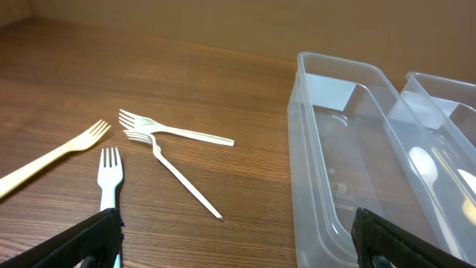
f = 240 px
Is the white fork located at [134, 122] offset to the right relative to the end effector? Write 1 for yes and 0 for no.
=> 0
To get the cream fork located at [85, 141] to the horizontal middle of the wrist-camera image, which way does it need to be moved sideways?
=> Right
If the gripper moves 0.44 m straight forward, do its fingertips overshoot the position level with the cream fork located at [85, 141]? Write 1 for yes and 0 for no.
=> 1
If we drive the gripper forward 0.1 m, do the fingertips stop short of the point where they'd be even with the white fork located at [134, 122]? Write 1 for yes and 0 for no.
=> 1
